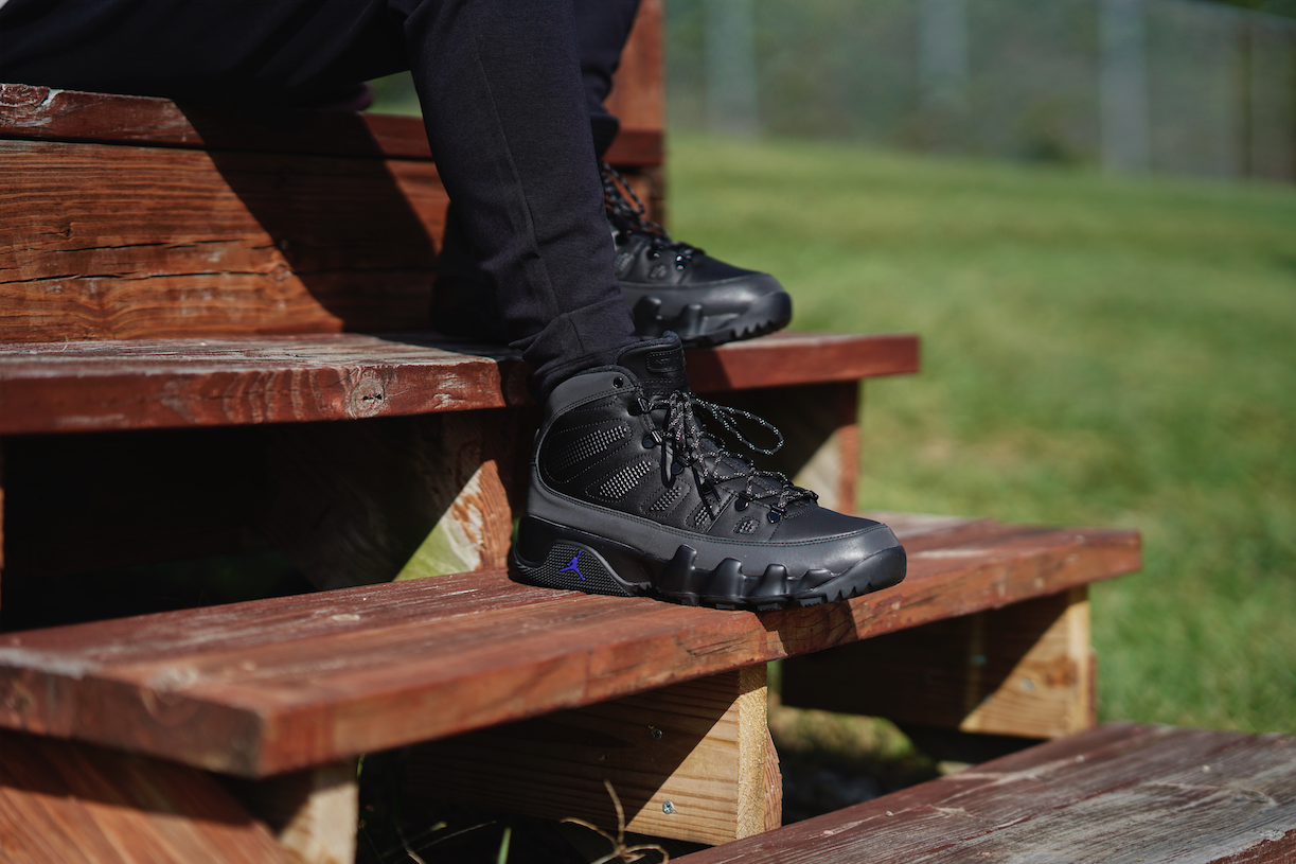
true length of the rugged outsole @ [686, 576]	0.3 m.
camera depth of the rugged outsole @ [686, 576]	1.4 m.
the black hiking boot @ [679, 500] overall length	0.3 m.
the mesh panel @ [587, 446] depth from viewpoint	1.4 m.
